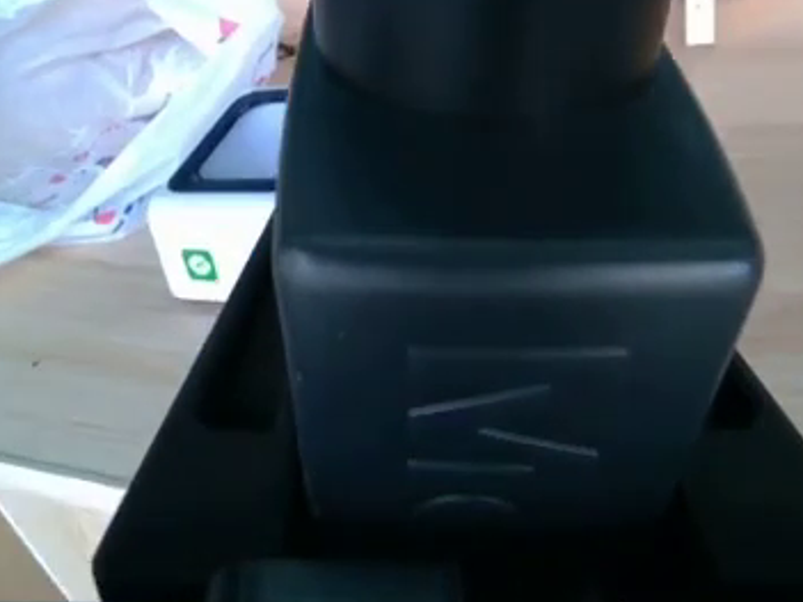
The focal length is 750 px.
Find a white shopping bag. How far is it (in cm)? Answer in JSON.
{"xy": [8, 97], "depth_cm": 63.6}
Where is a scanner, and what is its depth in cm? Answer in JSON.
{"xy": [227, 200], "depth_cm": 33.9}
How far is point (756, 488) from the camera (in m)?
0.074
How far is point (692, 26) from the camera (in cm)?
50.2
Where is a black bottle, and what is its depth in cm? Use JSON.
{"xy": [502, 257], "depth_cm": 5.5}
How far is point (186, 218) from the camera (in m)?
0.349
